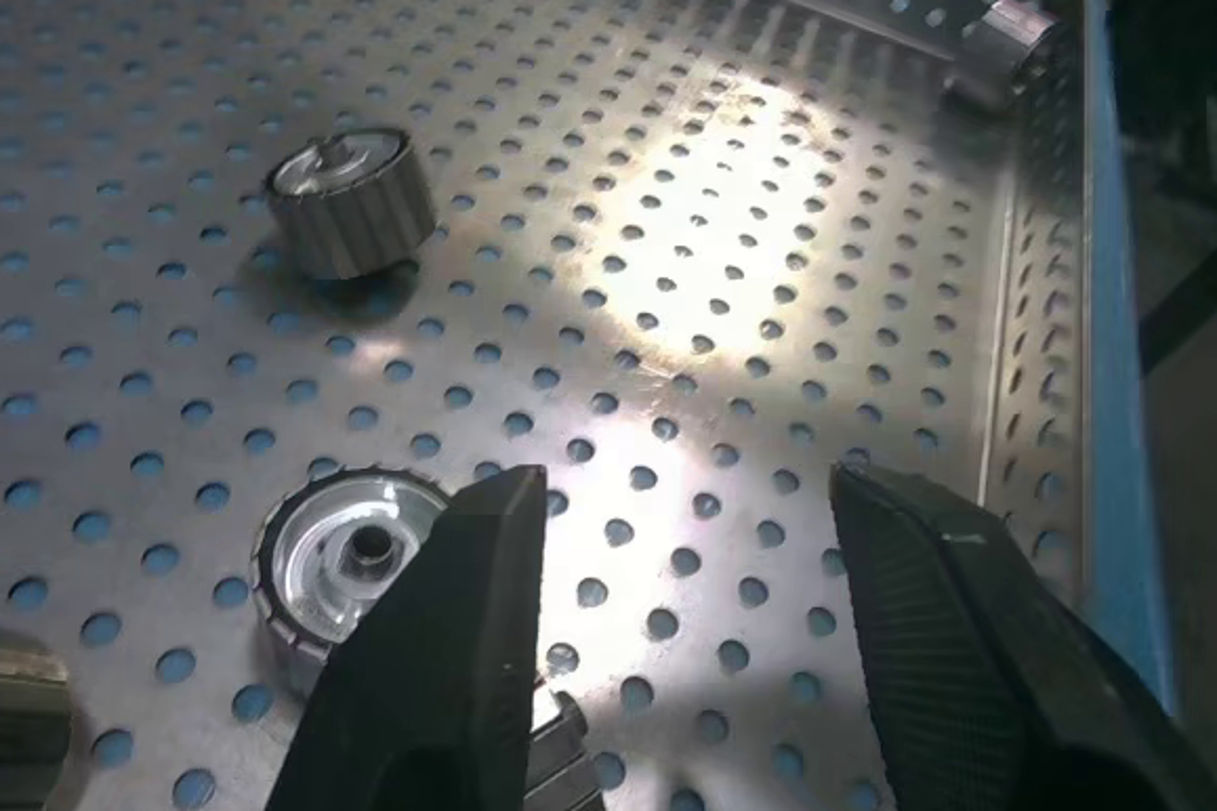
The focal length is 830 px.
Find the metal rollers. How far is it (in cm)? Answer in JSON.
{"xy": [352, 202], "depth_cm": 16.8}
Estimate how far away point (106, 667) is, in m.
0.13
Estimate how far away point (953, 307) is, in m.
0.22
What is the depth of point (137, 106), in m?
0.22
